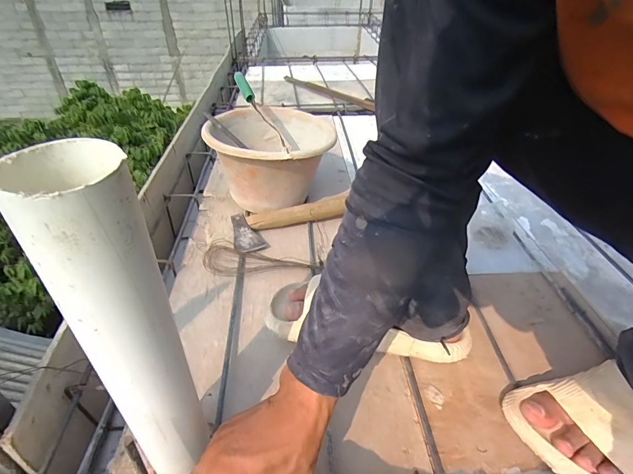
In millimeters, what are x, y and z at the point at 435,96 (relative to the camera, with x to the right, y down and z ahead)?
(82, -97, 253)

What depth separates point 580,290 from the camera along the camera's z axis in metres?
0.629

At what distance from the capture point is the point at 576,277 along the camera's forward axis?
0.654 meters

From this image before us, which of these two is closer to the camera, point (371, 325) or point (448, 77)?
point (448, 77)

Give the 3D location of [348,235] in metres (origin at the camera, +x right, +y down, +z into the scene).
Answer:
(0.028, -0.002, 0.320)

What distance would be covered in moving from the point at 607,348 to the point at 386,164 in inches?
18.72

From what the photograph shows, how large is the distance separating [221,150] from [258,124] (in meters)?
0.211

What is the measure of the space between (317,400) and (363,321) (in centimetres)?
7.4

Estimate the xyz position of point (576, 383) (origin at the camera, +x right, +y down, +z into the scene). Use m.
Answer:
(0.299, 0.169, 0.423)

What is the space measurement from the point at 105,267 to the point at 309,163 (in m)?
0.541

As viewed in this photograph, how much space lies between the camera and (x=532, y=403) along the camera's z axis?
421mm

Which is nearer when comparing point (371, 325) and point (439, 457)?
point (371, 325)

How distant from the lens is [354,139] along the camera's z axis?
107.5cm

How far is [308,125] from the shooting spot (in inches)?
31.99

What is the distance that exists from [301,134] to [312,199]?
5.83 inches

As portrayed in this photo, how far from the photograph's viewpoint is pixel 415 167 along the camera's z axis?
0.959ft

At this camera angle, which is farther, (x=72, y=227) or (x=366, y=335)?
(x=366, y=335)

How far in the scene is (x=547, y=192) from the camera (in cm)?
43.1

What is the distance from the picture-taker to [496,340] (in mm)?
541

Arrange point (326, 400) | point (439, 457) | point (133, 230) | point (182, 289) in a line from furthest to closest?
point (182, 289), point (439, 457), point (326, 400), point (133, 230)

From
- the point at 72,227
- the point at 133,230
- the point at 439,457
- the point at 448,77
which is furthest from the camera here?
the point at 439,457

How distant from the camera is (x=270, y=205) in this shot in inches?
29.18

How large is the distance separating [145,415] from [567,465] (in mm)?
414
